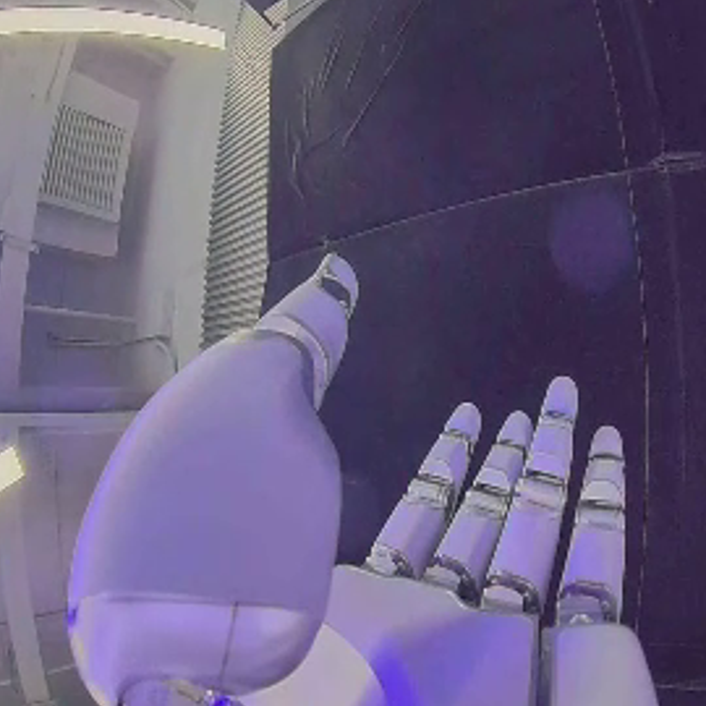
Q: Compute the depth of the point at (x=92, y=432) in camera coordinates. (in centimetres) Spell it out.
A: one hundred sixty-five centimetres
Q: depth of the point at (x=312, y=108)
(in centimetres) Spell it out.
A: one hundred four centimetres
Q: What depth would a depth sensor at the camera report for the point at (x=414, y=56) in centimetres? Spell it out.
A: eighty centimetres
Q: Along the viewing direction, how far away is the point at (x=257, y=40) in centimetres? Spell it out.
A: one hundred thirty-four centimetres
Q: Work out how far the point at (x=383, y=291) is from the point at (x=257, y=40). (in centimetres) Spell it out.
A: one hundred twenty-four centimetres
